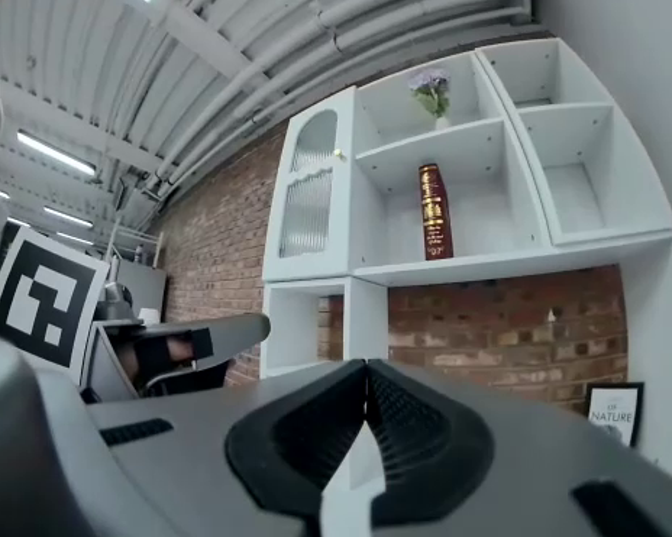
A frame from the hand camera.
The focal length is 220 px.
Tell me whether the spot at 268,185 is closer to the camera than the spot at 388,291.
no
Please tell me the depth of the spot at 397,130 as seen from the camera. Give it in inches. Tell me briefly.
The spot at 397,130 lies at roughly 29.2 in from the camera.
At what distance from the camera does the spot at 372,233 appear in inches? Tell me briefly.
The z-distance from the camera to the spot at 372,233 is 23.9 in.
From this vantage point, how far off is the spot at 371,71 in inches? Tell me briefly.
The spot at 371,71 has a depth from the camera of 41.4 in.
